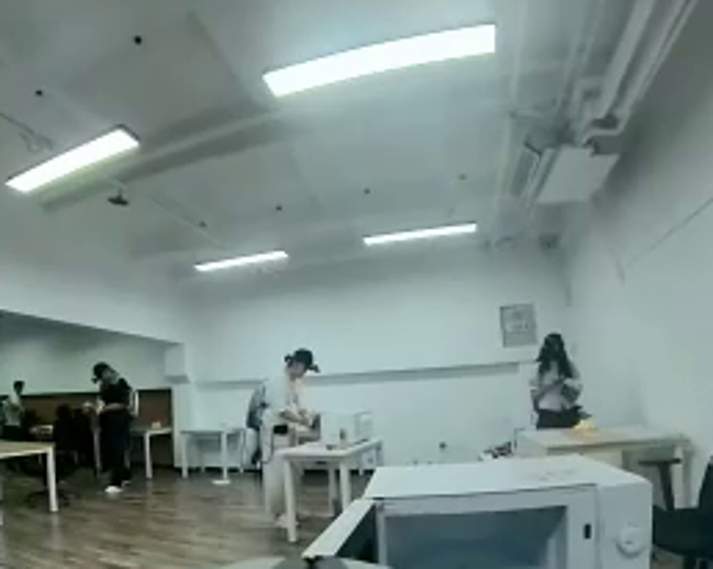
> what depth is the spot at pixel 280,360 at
Roughly 5746 millimetres from the viewpoint.
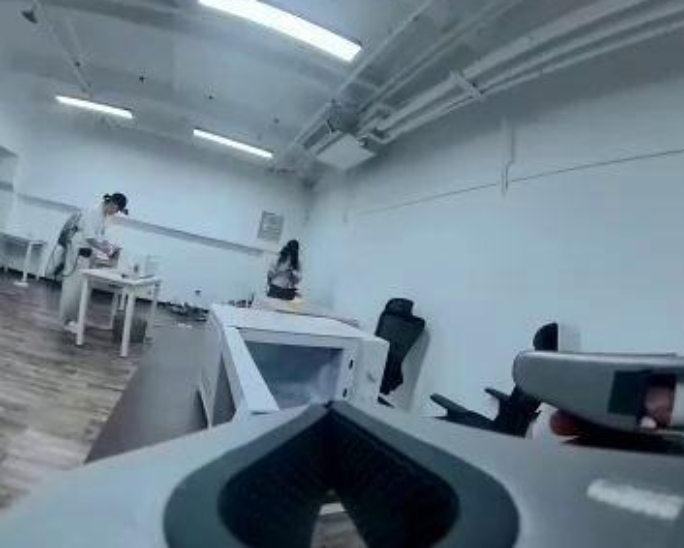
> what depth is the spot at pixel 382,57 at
Roughly 2642 millimetres from the viewpoint.
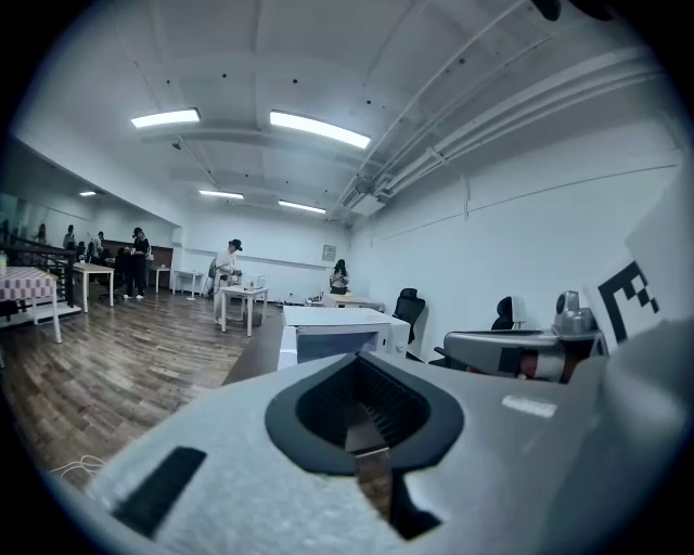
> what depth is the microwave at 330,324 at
Roughly 487 millimetres from the viewpoint.
